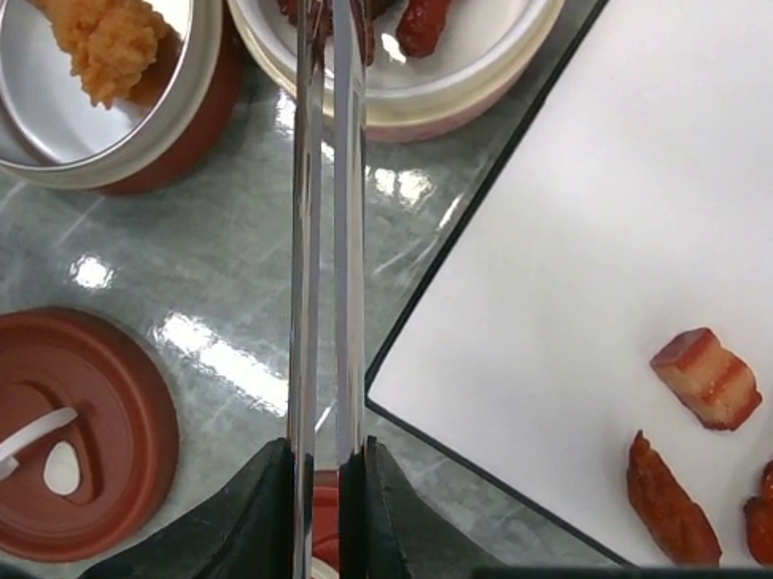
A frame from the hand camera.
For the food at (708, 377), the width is 25 mm.
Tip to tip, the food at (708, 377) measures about 37 mm.
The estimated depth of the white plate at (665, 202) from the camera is 230 mm.
